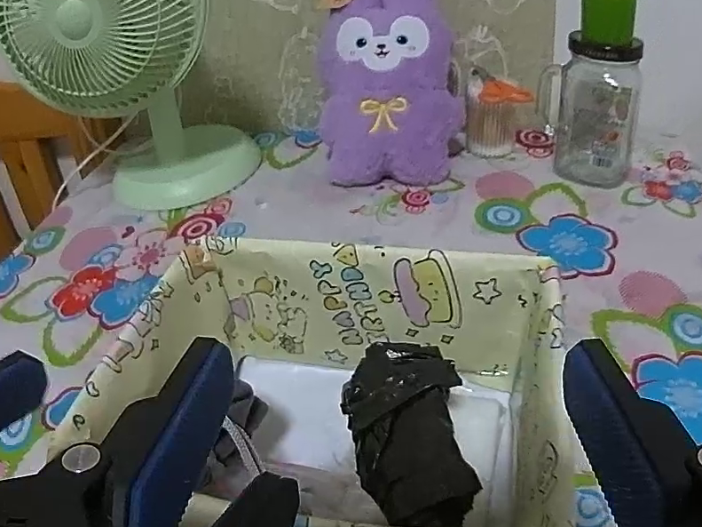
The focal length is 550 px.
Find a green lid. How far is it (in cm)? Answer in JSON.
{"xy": [609, 17], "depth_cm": 43.3}
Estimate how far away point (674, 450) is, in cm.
7.5
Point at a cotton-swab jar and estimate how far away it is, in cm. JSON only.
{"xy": [490, 121], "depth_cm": 54.9}
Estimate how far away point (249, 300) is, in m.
0.30
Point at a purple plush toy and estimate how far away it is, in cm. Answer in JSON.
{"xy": [389, 92], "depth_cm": 50.0}
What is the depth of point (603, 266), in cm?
40.4
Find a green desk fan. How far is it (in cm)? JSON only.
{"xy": [100, 12], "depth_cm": 37.1}
